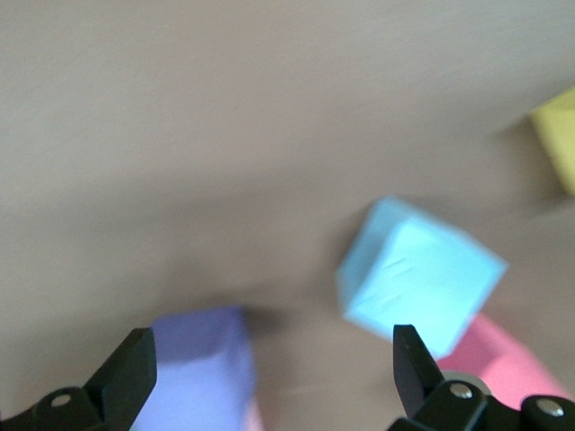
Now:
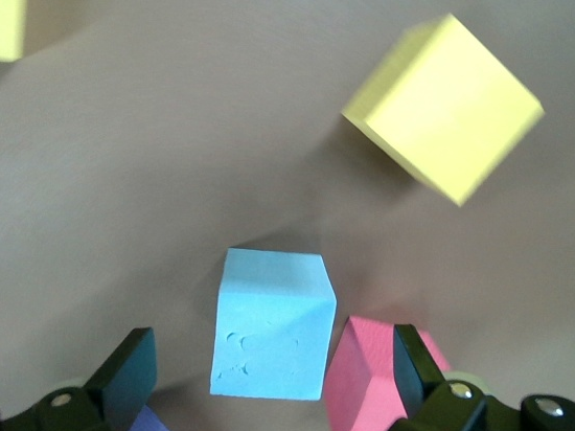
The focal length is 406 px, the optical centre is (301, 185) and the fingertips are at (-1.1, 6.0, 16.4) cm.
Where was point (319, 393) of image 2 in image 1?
[449, 350]
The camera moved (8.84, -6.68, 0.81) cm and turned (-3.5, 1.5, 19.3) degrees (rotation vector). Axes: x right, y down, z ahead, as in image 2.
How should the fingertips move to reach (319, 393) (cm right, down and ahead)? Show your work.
In image 1: (449, 350)
Lens distortion: small
Corrected for the turn = (449, 350) rotated by (3.5, -1.5, -19.3) degrees = (475, 266)
Parallax in x = 475 - 319 = 156 px
Pixels from centre = 475 - 301 = 174 px
Depth = (focal length × move right - pixels from centre × move ahead) / parallax = (406 × 8.84 - 174 × 0.81) / 156 = (3589.04 - 140.94) / 156 = 3448.1 / 156 = 22.1 cm
Right of the camera = (x - centre x) × depth / focal length = (319 - 301) × 22.1 / 406 = 1.0 cm
Down from the camera = (y - centre y) × depth / focal length = (393 - 185) × 22.1 / 406 = 11.3 cm
From the fingertips = (right, down, depth) - fingertips = (1.0, 11.3, 22.1) - (-1.1, 6.0, 16.4) = (2.1, 5.3, 5.7) cm
Between the fingers? no
